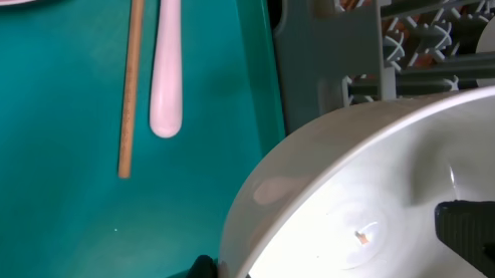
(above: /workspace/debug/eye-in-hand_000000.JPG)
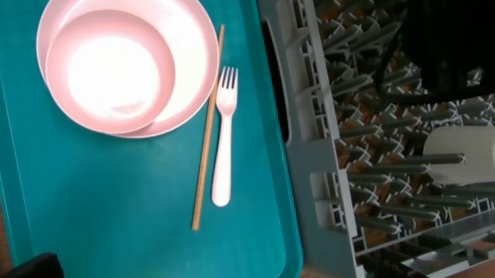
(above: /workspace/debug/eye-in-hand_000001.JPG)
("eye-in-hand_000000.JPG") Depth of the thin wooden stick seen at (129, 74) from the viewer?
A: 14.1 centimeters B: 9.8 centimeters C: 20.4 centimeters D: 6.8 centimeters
C
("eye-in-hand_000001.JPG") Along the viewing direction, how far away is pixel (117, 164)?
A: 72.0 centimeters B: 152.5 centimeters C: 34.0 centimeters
C
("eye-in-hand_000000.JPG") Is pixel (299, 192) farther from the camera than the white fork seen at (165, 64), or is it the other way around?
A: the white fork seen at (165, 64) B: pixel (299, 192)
A
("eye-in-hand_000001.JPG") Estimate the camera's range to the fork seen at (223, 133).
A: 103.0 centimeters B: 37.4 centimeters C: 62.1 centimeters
B
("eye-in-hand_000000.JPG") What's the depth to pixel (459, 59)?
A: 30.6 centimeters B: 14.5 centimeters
A
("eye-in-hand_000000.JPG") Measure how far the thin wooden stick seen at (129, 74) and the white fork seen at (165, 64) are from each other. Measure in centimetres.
2.3 centimeters
